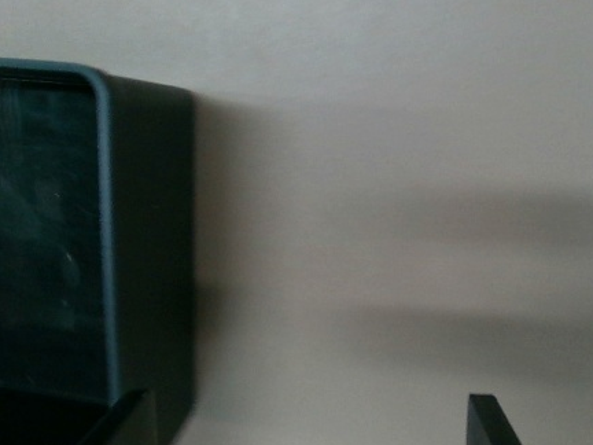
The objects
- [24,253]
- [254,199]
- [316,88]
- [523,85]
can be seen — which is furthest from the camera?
[24,253]

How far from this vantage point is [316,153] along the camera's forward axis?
1.007 feet

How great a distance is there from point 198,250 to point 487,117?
0.191 m

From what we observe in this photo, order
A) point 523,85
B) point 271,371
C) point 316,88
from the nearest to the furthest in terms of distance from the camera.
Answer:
point 523,85, point 316,88, point 271,371

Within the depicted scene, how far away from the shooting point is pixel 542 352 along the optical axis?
29.6 centimetres

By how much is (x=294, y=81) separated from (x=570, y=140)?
154mm

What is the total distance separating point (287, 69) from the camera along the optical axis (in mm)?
301

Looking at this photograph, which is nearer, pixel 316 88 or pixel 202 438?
pixel 316 88

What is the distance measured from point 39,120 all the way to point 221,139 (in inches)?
4.63

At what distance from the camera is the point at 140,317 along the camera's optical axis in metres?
0.264

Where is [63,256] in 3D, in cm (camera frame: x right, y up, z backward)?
(-15.0, -2.2, -36.1)

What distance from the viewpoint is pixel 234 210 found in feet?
1.078

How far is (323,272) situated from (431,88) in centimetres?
12.4

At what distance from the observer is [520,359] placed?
0.987 ft

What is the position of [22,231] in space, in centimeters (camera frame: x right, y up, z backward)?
(-17.8, -0.6, -36.6)

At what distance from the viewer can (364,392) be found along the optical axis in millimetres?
332

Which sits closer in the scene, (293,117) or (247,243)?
(293,117)

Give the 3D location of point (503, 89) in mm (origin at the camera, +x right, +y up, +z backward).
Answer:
(110, 71, -272)

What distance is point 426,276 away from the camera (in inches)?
12.02

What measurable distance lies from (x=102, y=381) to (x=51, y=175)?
5.57 inches

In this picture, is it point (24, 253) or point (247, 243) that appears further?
point (24, 253)

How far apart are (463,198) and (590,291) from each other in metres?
0.089

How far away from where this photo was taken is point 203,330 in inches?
13.89
